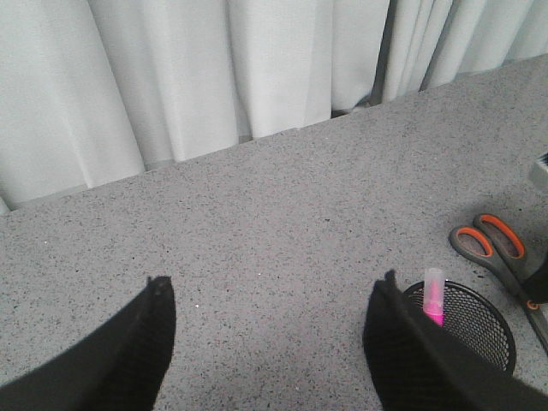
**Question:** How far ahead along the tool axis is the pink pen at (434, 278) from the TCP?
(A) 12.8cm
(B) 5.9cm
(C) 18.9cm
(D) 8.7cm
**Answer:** C

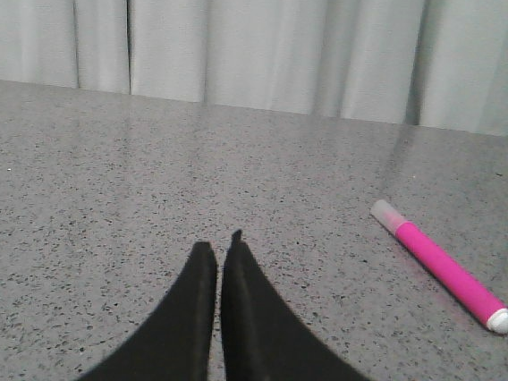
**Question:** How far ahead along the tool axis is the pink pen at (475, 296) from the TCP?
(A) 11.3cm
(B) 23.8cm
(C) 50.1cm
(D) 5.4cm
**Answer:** A

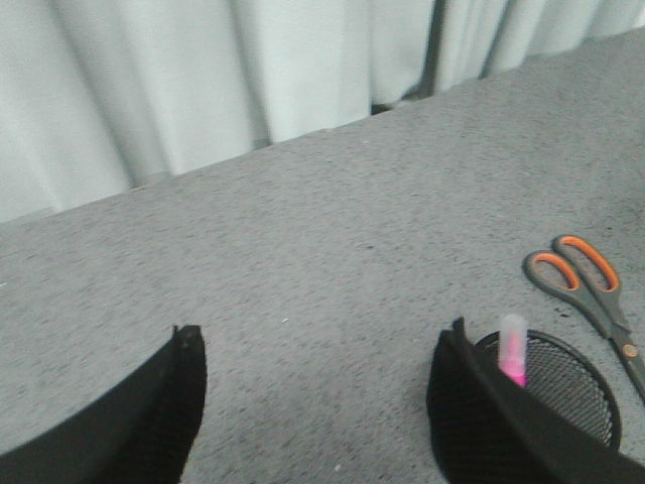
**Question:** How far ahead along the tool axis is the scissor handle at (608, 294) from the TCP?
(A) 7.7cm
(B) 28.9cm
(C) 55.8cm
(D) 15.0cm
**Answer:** B

